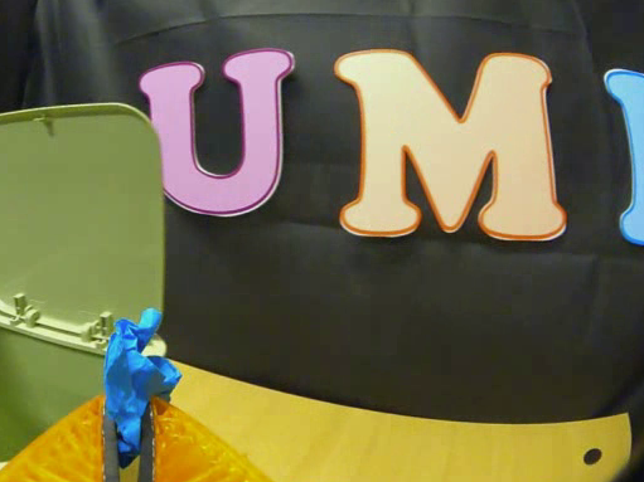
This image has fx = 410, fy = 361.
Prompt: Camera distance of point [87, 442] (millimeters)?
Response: 89mm.

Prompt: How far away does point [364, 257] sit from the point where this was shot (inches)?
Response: 24.3in from the camera.

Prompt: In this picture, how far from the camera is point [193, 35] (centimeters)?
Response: About 62.2cm.

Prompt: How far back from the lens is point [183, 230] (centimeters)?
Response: The camera is 67.8cm from point [183, 230].

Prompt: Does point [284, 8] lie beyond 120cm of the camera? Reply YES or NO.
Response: NO

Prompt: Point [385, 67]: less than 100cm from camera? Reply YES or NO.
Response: YES

